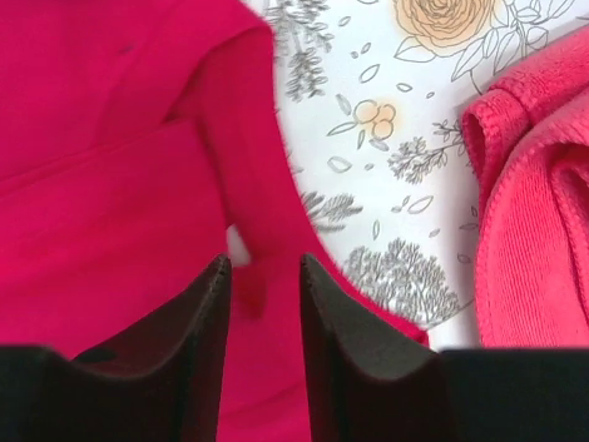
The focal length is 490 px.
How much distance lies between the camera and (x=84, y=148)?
6.67 inches

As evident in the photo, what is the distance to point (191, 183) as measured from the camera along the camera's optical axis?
0.579ft

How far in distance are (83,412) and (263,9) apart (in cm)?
15.9

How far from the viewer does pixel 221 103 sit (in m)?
0.172

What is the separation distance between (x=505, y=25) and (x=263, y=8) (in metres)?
0.093

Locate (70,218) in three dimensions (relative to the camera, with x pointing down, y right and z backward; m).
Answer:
(-0.001, -0.081, -0.173)

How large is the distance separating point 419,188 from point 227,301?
105mm

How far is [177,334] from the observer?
0.280ft

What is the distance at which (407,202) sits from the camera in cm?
20.3

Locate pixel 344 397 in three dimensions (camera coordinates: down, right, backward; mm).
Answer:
(22, 6, -62)

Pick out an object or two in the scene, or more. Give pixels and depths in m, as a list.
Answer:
- crimson t-shirt [30,84]: 0.160 m

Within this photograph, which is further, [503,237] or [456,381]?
[503,237]

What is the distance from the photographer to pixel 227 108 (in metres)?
0.172

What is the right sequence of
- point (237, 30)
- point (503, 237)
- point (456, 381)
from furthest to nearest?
point (503, 237) > point (237, 30) > point (456, 381)

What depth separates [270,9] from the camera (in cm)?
17.3

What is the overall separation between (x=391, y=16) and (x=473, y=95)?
0.045m

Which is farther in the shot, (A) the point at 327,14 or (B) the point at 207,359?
(A) the point at 327,14

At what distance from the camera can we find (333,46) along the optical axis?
0.591ft
